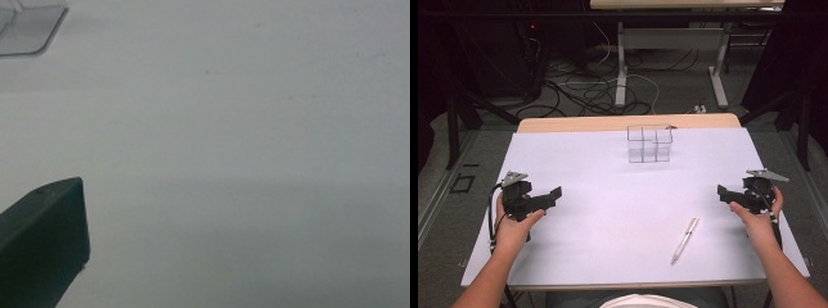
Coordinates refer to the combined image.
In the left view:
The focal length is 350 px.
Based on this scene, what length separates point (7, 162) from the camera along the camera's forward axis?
0.632 ft

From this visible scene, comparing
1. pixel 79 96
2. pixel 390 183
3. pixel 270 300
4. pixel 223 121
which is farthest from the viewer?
pixel 79 96

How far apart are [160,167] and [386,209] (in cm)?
10.4

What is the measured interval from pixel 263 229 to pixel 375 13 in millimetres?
166

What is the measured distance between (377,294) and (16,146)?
193 millimetres

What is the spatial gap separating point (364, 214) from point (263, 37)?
0.428 ft

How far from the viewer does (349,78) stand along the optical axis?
7.48 inches

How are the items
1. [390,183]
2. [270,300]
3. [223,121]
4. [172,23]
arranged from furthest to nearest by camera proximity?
[172,23], [223,121], [390,183], [270,300]

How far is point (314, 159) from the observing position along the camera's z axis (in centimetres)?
16.2

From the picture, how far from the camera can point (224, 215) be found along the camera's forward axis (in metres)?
0.15

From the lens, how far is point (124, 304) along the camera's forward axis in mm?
137

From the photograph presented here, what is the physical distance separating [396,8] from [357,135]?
11.0 centimetres

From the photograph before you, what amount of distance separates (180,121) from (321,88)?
79mm

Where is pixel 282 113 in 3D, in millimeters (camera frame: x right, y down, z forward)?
(41, -21, 182)

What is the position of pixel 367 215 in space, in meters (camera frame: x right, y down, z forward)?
(0.068, 0.026, 0.142)

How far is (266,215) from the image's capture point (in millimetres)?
149

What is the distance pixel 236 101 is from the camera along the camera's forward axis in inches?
7.56

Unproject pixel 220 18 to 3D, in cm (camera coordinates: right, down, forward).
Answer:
(1.1, -9.3, 24.2)

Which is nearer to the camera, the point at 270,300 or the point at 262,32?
the point at 270,300

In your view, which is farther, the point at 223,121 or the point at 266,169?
the point at 223,121

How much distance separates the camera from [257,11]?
0.24 metres

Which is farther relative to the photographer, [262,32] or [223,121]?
[262,32]

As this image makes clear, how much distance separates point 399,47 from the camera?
0.651 ft
